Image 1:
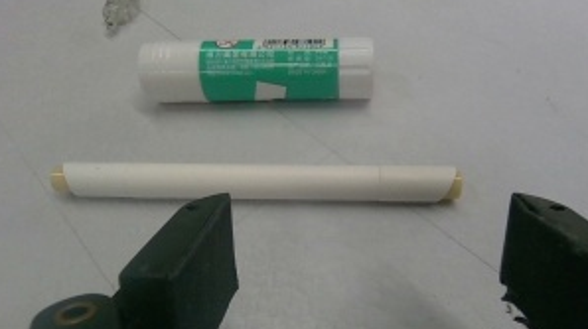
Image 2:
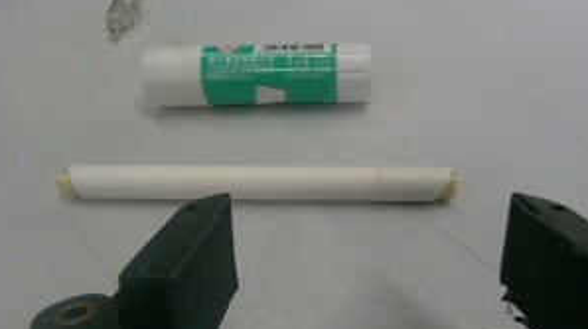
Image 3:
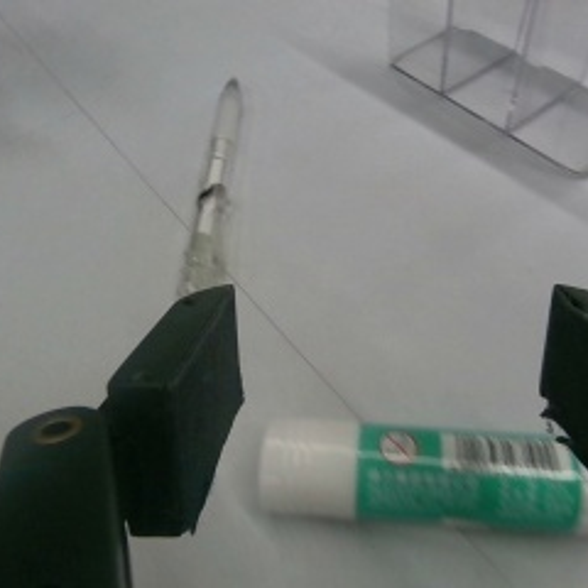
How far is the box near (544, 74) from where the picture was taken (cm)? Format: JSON {"result_cm": 21.0}
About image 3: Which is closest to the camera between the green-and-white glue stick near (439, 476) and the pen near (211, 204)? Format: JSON {"result": "green-and-white glue stick"}
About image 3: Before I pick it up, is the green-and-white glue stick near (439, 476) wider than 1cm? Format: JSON {"result": true}
